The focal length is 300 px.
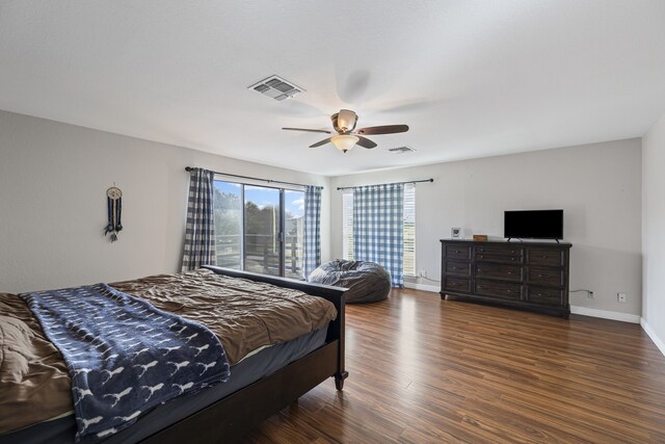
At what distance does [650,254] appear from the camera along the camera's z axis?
3.49 metres

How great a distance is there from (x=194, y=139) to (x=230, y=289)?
2.41 m

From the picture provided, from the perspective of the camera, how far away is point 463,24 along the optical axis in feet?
5.58

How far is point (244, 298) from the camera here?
2.28m

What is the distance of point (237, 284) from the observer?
9.07ft

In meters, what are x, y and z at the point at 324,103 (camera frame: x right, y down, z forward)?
(-0.07, -1.09, 2.79)

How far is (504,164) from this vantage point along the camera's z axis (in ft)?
16.2

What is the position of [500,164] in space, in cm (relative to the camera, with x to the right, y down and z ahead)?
(276, -94, 497)

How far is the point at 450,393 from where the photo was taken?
2324mm

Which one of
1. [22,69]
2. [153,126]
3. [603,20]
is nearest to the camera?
[603,20]

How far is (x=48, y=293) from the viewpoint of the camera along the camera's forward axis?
2473mm

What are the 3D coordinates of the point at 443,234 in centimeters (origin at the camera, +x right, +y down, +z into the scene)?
(204, 23, 558)

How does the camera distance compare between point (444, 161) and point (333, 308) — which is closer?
point (333, 308)

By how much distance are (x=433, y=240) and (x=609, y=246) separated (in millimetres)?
2444

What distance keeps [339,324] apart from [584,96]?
291cm

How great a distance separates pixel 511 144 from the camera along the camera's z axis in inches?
167

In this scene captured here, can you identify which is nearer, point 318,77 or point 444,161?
point 318,77

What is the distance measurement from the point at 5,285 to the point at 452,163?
6.21 m

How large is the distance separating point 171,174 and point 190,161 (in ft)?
1.14

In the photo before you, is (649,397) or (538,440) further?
(649,397)

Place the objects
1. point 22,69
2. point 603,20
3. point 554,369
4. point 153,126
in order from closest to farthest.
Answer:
point 603,20
point 22,69
point 554,369
point 153,126

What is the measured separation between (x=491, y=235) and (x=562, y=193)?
113 centimetres

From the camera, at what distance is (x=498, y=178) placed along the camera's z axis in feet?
16.4
